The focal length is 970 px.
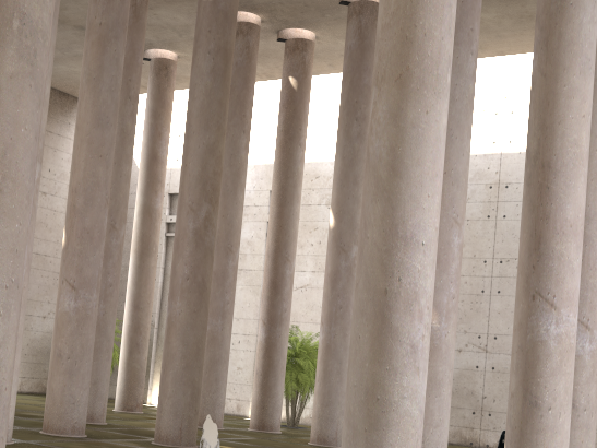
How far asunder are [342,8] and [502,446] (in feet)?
37.0

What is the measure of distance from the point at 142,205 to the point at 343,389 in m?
9.10

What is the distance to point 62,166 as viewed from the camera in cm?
3344

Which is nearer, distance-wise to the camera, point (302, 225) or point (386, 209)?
point (386, 209)

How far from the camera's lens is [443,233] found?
1713 cm

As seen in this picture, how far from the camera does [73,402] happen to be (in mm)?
17448

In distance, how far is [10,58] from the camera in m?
9.40

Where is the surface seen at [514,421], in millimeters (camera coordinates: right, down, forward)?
(2803, 2572, 12782)

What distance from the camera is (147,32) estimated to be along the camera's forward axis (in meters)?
26.9

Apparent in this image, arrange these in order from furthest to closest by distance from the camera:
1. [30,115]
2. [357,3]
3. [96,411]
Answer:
[357,3]
[96,411]
[30,115]

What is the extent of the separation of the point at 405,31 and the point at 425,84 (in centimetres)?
59

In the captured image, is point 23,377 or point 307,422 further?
point 23,377

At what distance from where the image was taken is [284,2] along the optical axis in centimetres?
2413

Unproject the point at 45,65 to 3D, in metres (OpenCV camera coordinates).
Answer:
(-2.56, -1.61, 9.74)

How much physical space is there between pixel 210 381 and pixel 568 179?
1274cm

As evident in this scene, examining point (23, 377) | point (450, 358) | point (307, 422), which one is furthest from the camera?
point (23, 377)

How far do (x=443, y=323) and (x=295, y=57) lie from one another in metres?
11.1

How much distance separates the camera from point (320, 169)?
30853 millimetres

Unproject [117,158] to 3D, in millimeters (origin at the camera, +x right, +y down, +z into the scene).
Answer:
(-4132, -1485, 21956)

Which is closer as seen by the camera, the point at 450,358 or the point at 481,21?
the point at 450,358

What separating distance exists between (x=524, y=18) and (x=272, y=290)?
895 cm

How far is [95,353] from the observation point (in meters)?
21.3

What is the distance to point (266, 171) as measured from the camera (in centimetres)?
3184
